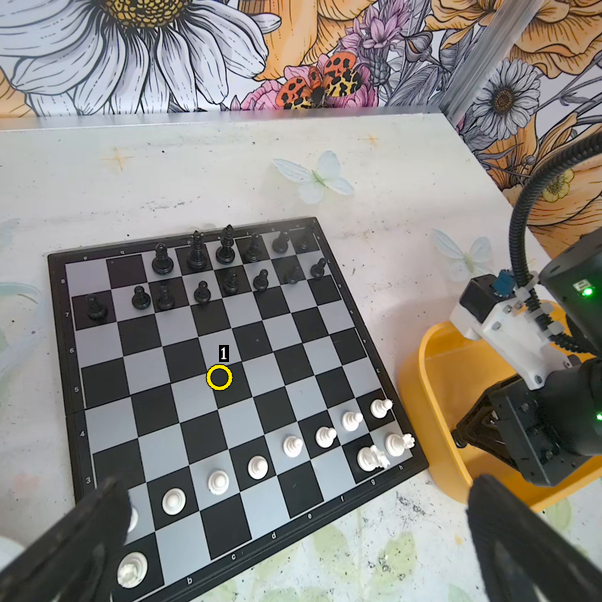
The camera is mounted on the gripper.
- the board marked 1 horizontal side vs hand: left
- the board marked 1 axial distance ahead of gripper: 7.5 inches
